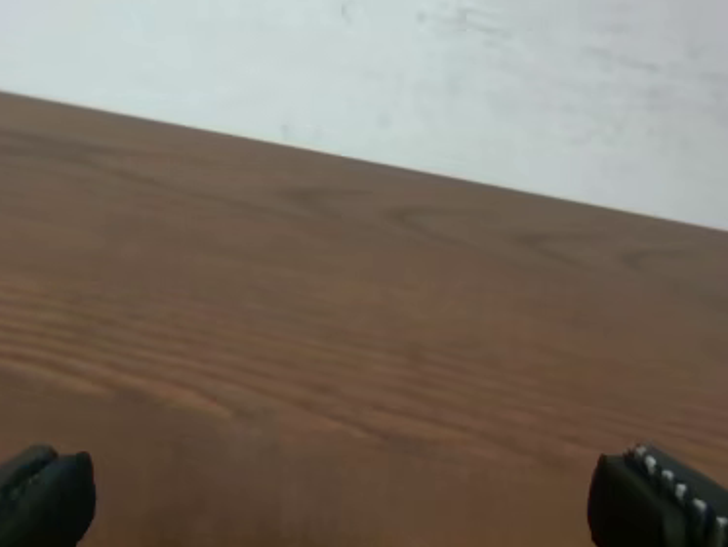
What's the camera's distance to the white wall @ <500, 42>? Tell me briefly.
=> About 554 mm from the camera.
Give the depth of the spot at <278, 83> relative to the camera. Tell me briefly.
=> 576 mm, roughly.
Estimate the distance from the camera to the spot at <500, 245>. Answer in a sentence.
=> The camera is 528 mm from the spot at <500, 245>.
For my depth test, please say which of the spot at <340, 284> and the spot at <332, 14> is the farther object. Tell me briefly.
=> Looks like the spot at <332, 14>.
